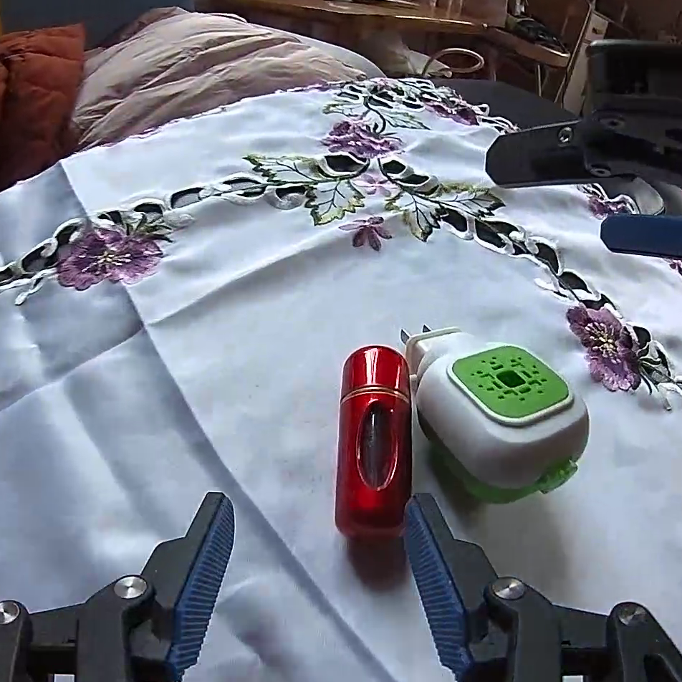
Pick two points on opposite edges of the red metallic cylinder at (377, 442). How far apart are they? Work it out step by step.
Actual size: about 2.4 cm
Edges: (338, 441), (410, 443)
Size in the image = sqrt((410 - 338)^2 + (443 - 441)^2) = 72 px
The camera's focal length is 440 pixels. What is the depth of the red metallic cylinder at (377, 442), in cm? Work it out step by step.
Distance from the camera = focal length * actual size / size in the image = 440 * 2.4 / 72 = 14.7 cm
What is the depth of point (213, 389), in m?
0.17
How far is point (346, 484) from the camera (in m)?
0.14
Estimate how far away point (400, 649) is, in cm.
12.2
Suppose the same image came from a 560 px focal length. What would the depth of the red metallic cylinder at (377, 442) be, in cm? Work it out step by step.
Distance from the camera = focal length * actual size / size in the image = 560 * 2.4 / 72 = 18.7 cm
